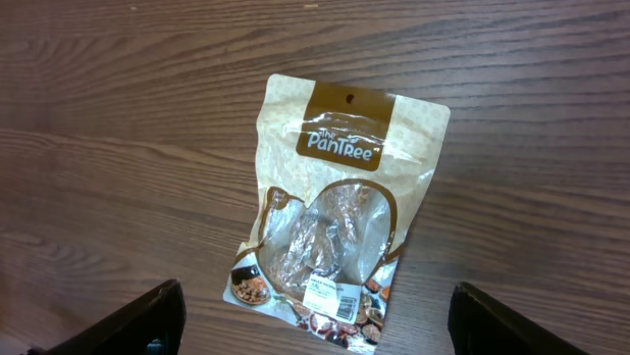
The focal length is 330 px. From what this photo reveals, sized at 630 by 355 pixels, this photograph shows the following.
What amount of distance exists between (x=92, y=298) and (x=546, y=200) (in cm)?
56.6

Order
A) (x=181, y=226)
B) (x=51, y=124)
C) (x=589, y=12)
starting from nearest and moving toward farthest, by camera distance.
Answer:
(x=589, y=12)
(x=181, y=226)
(x=51, y=124)

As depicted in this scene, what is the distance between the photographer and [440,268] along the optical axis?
28.1 cm

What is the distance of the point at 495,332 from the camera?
0.071m

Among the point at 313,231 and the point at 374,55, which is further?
the point at 313,231

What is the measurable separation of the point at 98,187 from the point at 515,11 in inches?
19.28

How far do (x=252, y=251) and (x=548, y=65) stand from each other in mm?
287

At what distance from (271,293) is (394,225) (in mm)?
135

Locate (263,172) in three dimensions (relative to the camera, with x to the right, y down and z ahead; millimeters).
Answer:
(-48, -4, 307)

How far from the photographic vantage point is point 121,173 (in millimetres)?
412

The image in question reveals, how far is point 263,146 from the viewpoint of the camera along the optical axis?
0.297 meters

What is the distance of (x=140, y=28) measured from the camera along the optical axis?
36.9 centimetres

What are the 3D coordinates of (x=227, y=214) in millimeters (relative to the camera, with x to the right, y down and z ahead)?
(-94, 40, 358)

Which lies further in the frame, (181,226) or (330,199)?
(181,226)

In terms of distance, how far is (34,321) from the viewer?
0.539m

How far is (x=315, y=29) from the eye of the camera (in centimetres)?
29.3

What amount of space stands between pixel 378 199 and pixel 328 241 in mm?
59

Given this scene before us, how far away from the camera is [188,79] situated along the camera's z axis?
0.353 metres

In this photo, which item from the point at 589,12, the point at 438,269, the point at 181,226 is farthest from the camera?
the point at 181,226

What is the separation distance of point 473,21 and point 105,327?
284 mm

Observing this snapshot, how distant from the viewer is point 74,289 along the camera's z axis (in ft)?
1.589

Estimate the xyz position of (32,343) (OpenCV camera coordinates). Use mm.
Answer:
(-476, 279, 552)
